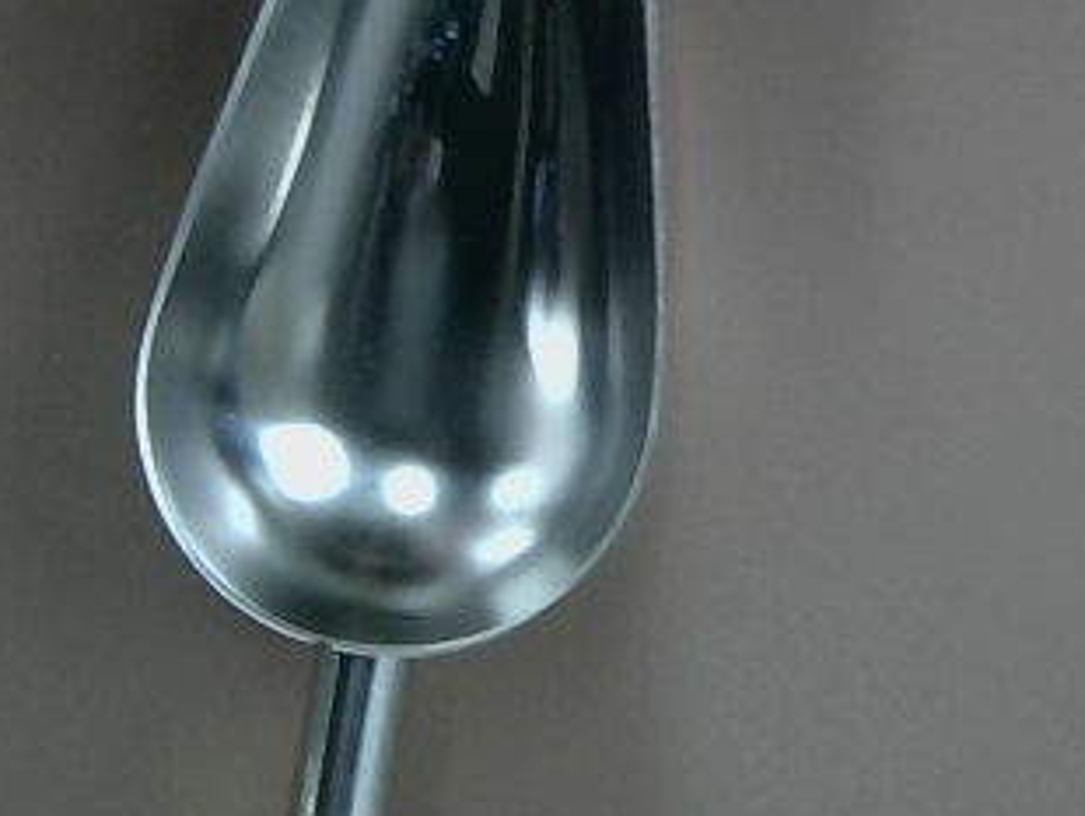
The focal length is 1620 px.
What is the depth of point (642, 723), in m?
0.35
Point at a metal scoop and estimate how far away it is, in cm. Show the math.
Position in the image: (397, 379)
Edge pixels: (148, 477), (631, 494)
Size in the image = √((631 - 148)² + (494 - 477)²) = 483 px
Real size ≈ 9.2 cm
Depth = focal length · real size / size in the image = 1620 · 9.2 / 483 = 30.9 cm
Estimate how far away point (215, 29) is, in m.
0.34
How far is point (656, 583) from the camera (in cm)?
35.1
